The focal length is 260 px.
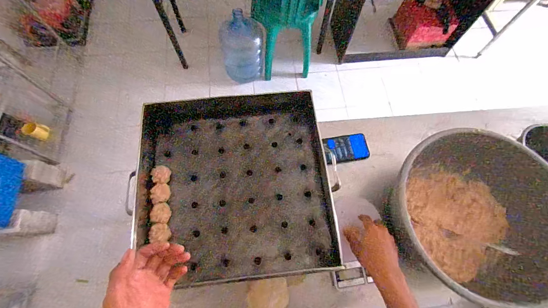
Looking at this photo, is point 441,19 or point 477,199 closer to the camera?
point 477,199

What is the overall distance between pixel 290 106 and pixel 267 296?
0.438 meters

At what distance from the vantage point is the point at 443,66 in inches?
72.74

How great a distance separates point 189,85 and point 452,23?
6.163 ft

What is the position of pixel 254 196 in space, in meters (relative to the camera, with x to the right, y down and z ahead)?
(-0.046, 0.101, 0.619)

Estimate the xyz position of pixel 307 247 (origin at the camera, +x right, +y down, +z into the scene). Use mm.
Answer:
(74, 206, 576)

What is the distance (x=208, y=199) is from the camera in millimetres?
611

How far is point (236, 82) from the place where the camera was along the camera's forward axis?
1.909 meters

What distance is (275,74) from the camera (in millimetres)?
1879

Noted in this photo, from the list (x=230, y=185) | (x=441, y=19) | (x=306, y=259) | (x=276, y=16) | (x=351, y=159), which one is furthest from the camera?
(x=441, y=19)

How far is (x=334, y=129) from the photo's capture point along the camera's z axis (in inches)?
31.87

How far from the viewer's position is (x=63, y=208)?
154.3cm

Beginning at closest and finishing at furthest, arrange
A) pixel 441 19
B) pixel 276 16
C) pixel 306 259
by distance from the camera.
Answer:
pixel 306 259
pixel 276 16
pixel 441 19

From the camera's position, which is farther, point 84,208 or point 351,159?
point 84,208

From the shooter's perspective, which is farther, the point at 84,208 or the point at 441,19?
the point at 441,19

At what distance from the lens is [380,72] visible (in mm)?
1833

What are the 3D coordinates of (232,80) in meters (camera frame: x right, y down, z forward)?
(-0.298, -0.536, 1.896)

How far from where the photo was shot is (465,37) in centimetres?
181.0

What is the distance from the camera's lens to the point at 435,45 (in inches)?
75.02

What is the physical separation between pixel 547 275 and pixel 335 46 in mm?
1698

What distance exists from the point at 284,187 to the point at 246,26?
4.321ft

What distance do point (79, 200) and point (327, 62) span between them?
1908 mm

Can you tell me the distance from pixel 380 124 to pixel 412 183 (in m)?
0.204
